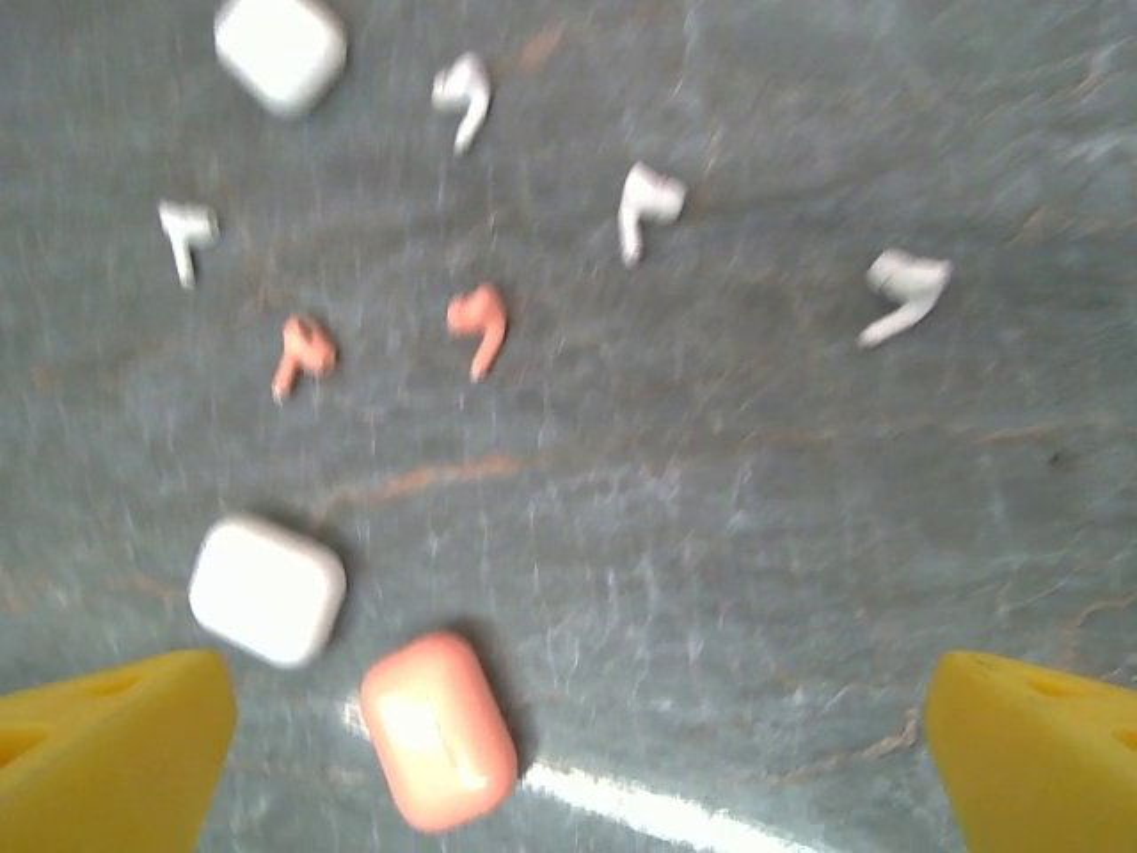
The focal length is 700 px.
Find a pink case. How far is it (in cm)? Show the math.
Location: (439, 731)
Opposite edges: (403, 647), (473, 820)
Size in the image = sqrt((473 - 403)**2 + (820 - 647)**2) = 187 px
Physical size ~ 6.0 cm
Depth = focal length * physical size / size in the image = 700 * 6.0 / 187 = 22.5 cm
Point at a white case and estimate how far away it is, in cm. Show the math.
Location: (265, 589)
Opposite edges: (240, 647), (292, 530)
Size in the image = sqrt((292 - 240)**2 + (647 - 530)**2) = 128 px
Physical size ~ 4.6 cm
Depth = focal length * physical size / size in the image = 700 * 4.6 / 128 = 25.2 cm
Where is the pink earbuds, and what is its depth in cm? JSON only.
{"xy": [475, 324], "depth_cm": 25.6}
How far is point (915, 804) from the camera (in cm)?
20.7
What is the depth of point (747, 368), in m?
0.238
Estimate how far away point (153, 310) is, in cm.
30.9
